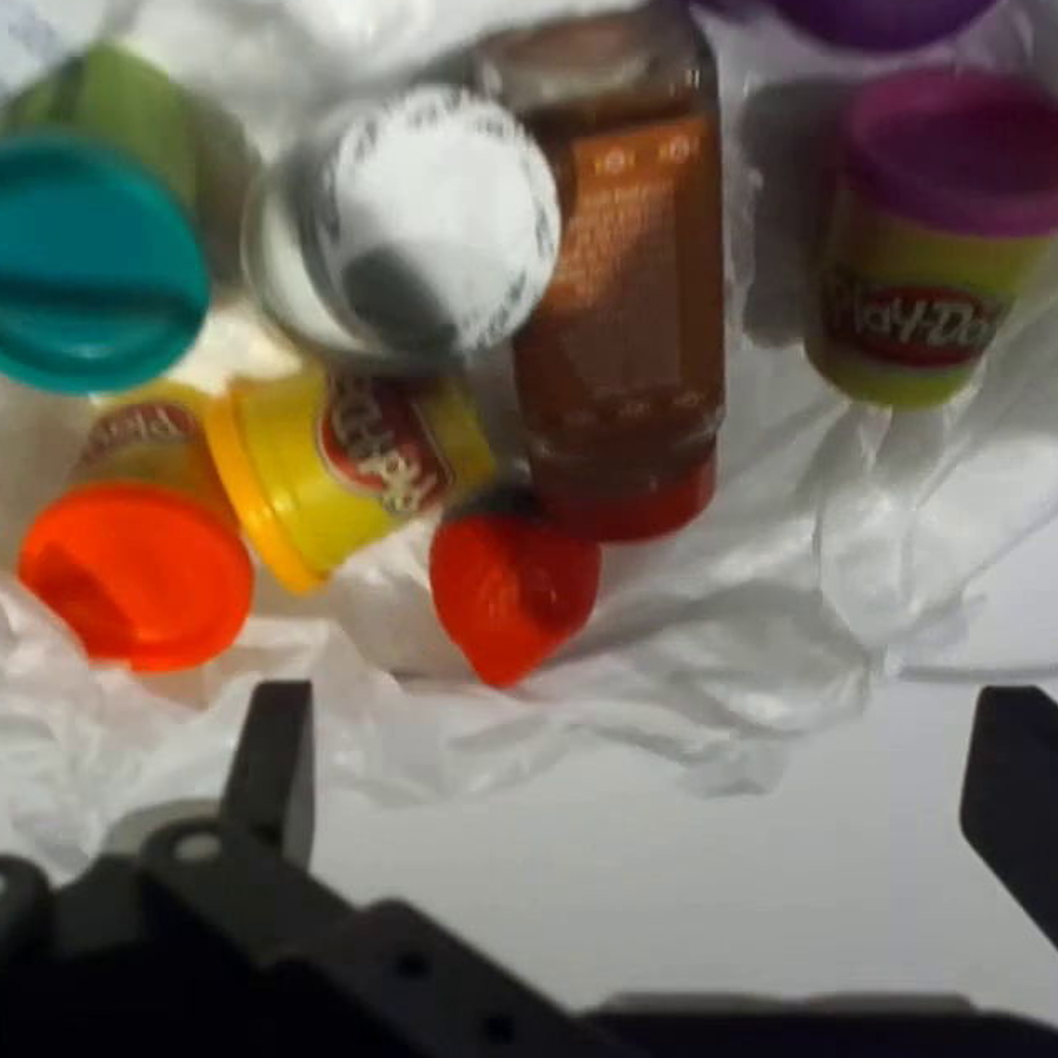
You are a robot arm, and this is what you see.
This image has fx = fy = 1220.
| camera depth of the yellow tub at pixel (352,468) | 11 in |
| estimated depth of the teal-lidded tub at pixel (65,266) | 9 in |
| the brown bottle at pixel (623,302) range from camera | 9 in |
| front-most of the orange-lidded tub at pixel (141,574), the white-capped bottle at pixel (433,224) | the white-capped bottle |
